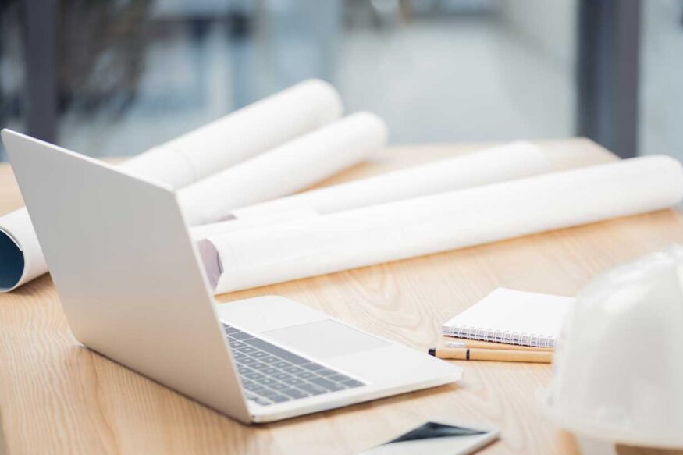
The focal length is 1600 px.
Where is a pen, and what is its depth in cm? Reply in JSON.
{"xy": [490, 355], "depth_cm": 173.0}
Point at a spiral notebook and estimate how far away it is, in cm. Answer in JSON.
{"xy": [511, 318], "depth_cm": 181.3}
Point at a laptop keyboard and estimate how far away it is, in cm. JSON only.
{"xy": [280, 371], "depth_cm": 166.6}
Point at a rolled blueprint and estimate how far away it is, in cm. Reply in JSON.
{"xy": [438, 224], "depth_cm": 212.8}
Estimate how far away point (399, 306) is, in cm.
191.5
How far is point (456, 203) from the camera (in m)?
2.179
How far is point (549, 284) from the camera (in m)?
1.992
